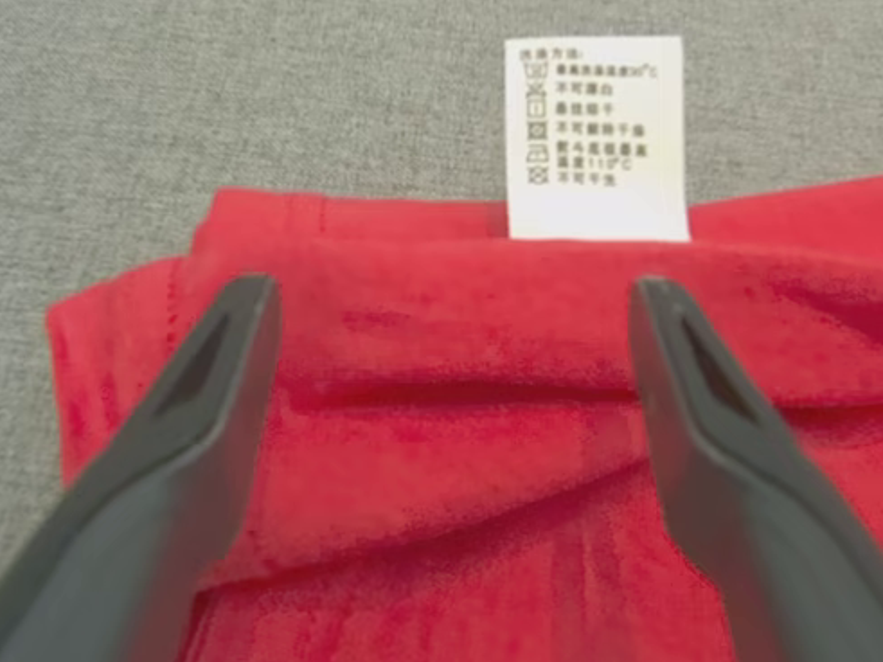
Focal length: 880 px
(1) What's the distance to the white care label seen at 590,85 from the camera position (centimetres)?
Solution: Roughly 12.5 cm.
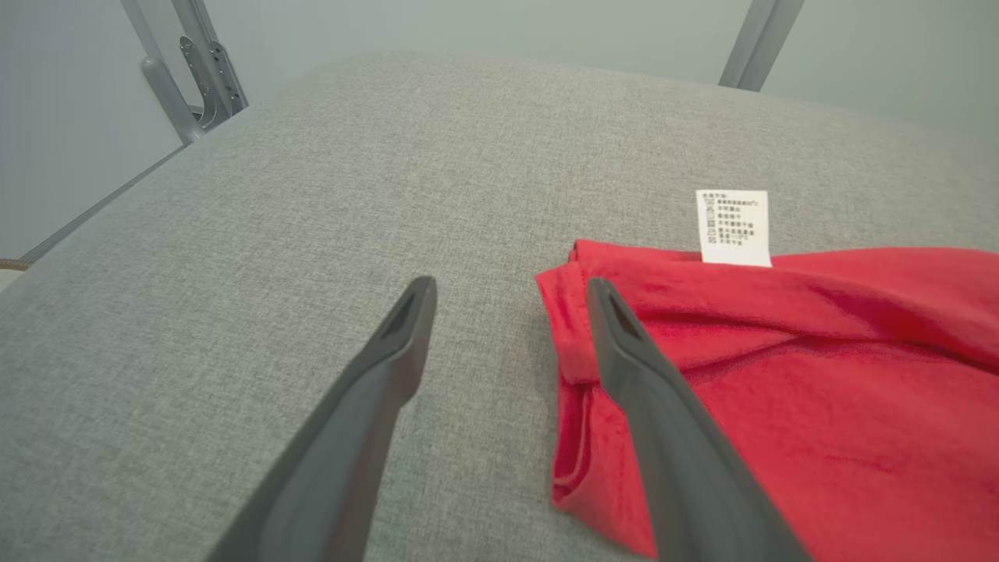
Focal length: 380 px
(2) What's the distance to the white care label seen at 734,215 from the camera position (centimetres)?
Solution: Roughly 14.2 cm.
